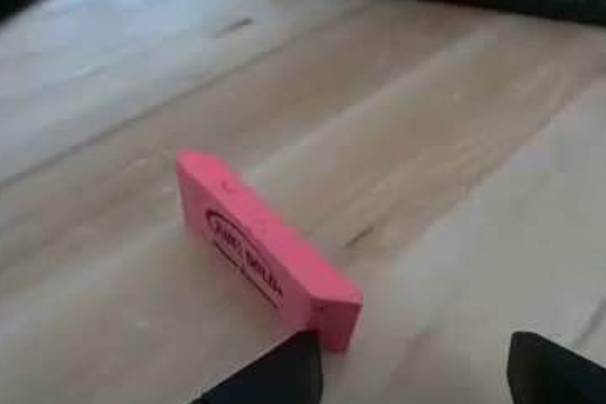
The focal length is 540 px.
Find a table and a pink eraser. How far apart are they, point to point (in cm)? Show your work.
Table: at (81, 344), depth ~ 8.7 cm
Pink eraser: at (268, 248), depth ~ 9.1 cm
Offset across the image ~ 3.3 cm
Depth offset = 9.1 - 8.7 = 0.4 cm
Total distance = sqrt(offset across the image**2 + depth offset**2) = sqrt(3.3**2 + 0.4**2) = 3.3 cm
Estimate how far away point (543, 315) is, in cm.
11.5
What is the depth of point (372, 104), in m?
0.147
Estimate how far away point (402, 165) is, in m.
0.135
